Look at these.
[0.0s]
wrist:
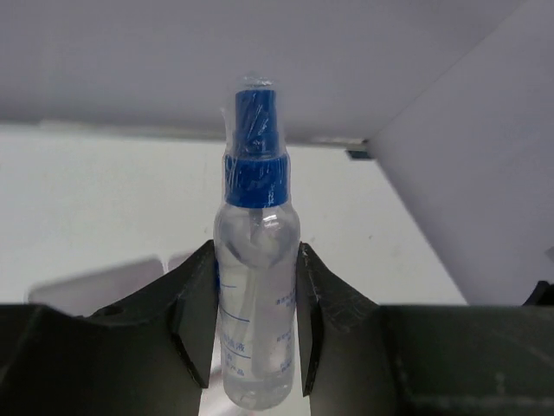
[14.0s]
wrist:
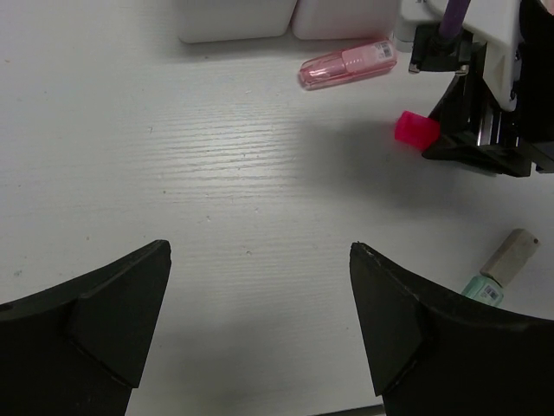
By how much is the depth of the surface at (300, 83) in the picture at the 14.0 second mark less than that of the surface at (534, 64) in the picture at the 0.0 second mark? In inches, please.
16.2 inches

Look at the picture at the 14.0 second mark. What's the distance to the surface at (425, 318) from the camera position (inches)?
approximately 3.0 inches

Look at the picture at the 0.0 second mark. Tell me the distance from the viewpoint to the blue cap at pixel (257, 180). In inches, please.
approximately 4.5 inches

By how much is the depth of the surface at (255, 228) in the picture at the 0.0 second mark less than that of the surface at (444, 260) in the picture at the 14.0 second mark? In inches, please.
6.9 inches

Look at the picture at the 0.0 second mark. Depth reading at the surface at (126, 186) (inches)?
approximately 18.2 inches

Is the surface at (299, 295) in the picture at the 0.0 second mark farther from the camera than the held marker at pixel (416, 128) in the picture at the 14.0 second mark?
no

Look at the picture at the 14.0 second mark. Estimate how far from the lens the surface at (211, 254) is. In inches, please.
approximately 10.5 inches

